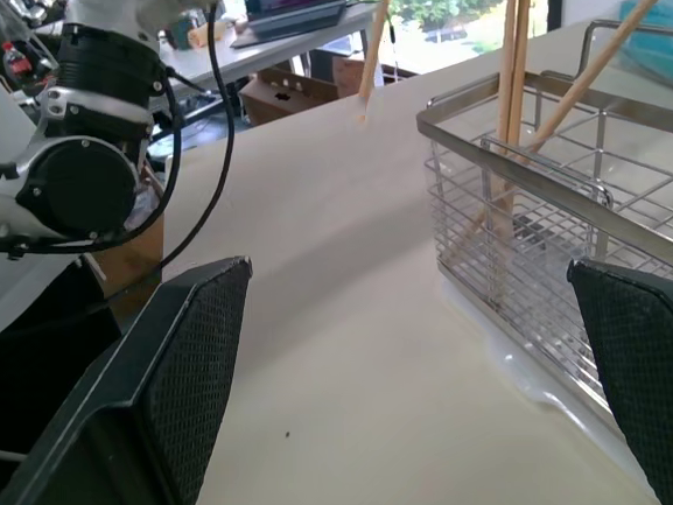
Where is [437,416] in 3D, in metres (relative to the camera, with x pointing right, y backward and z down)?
(0.059, -0.268, 0.096)

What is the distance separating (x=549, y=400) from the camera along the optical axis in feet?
0.856

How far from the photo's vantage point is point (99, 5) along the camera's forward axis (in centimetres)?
27.3

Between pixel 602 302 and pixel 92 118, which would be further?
pixel 92 118

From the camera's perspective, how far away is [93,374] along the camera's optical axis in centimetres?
6.1

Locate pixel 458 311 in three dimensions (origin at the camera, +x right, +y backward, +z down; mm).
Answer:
(87, -326, 42)

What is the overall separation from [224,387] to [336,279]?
11.58 inches

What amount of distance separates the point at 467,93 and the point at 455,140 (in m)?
0.051

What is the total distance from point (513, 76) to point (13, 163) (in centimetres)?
30.8

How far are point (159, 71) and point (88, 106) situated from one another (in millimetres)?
53

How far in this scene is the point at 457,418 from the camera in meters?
0.265

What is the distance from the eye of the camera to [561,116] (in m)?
0.232

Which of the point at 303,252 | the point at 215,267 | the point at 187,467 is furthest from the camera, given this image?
the point at 303,252

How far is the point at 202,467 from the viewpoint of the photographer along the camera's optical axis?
7.3 centimetres

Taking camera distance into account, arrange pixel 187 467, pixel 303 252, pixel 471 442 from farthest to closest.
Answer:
pixel 303 252, pixel 471 442, pixel 187 467

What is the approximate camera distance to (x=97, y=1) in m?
0.273

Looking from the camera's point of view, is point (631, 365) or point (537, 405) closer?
point (631, 365)

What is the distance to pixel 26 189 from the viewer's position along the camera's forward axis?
10.44 inches

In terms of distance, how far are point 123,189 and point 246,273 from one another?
22.4cm

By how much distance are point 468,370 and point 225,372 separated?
0.235 m

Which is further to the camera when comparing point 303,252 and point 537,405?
point 303,252

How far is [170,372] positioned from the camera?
0.063 meters

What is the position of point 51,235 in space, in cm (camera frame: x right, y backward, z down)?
(-17.7, -28.3, -1.1)
